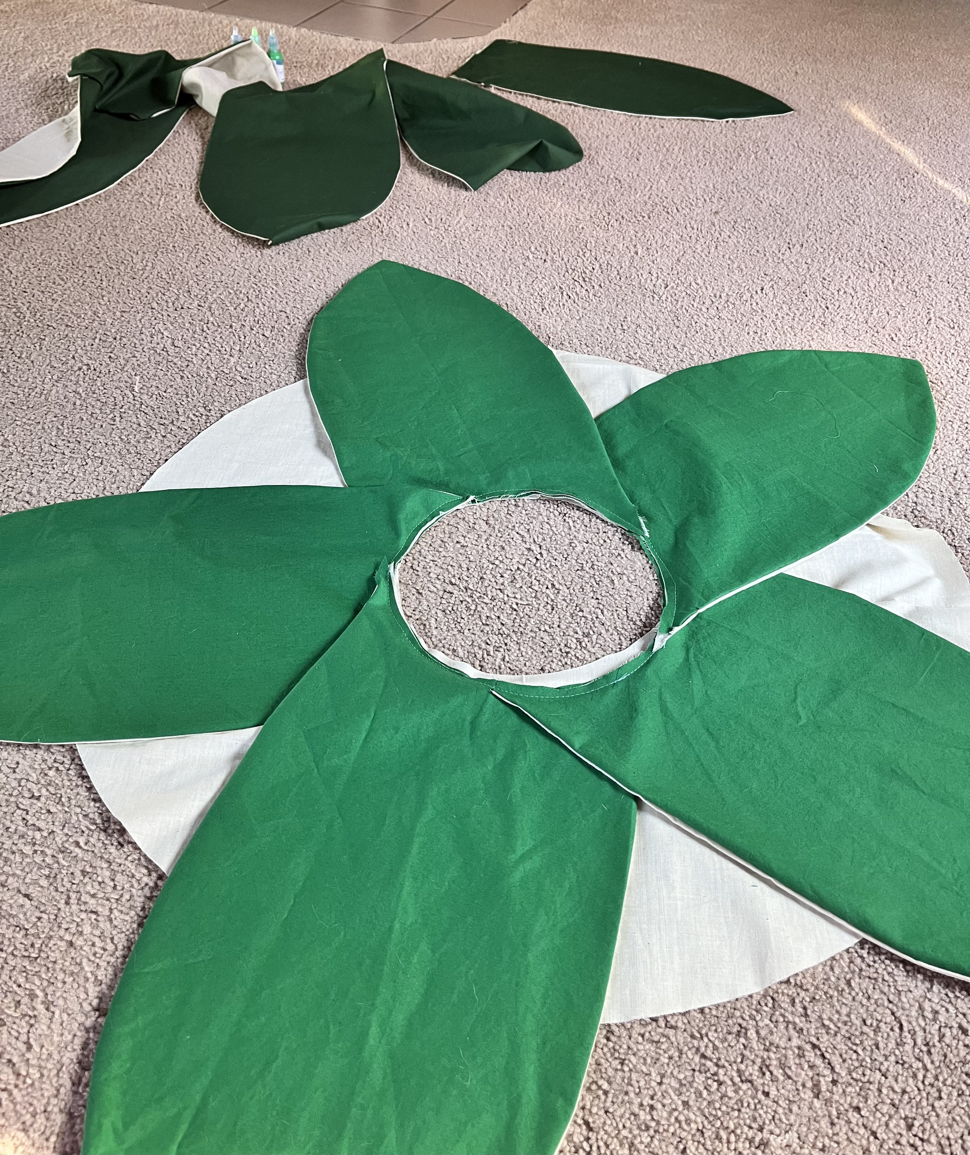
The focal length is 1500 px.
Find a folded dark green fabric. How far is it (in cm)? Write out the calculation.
Pixel: (475, 129)
Opposite edges: (392, 97), (575, 162)
Size in pixels = sqrt((575 - 392)^2 + (162 - 97)^2) = 194 px
True size: about 30.2 cm
Depth = focal length * true size / size in pixels = 1500 * 30.2 / 194 = 233.5 cm
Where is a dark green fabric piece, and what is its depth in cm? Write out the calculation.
Pixel: (765, 461)
Opposite edges: (641, 509), (930, 394)
Size in pixels = sqrt((930 - 641)^2 + (509 - 394)^2) = 311 px
True size: about 37.4 cm
Depth = focal length * true size / size in pixels = 1500 * 37.4 / 311 = 180.4 cm
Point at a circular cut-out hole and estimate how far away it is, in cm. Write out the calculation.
Pixel: (527, 586)
Opposite edges: (398, 581), (661, 593)
Size in pixels = sqrt((661 - 398)^2 + (593 - 581)^2) = 263 px
True size: about 30.3 cm
Depth = focal length * true size / size in pixels = 1500 * 30.3 / 263 = 172.8 cm
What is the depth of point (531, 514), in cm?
178.3
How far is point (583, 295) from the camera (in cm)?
206.4
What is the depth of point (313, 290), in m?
2.06
